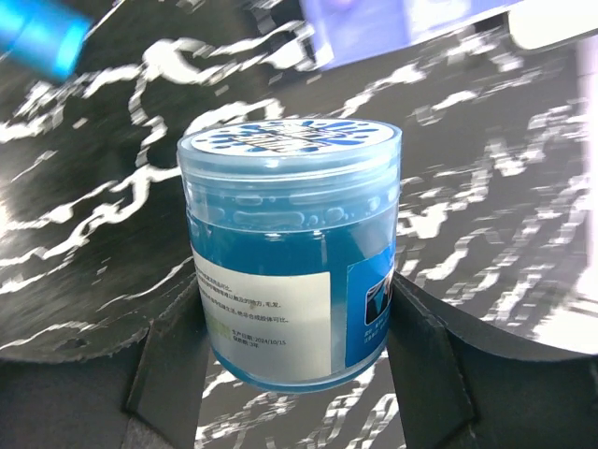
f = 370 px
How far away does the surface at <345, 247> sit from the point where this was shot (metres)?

roughly 0.090 metres

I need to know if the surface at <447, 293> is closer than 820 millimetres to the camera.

yes

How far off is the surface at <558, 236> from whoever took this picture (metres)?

roughly 0.501 metres

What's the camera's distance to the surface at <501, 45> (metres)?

roughly 0.360 metres

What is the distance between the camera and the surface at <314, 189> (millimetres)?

roughly 81 millimetres

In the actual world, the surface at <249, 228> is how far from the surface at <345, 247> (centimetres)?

roughly 2.4 centimetres

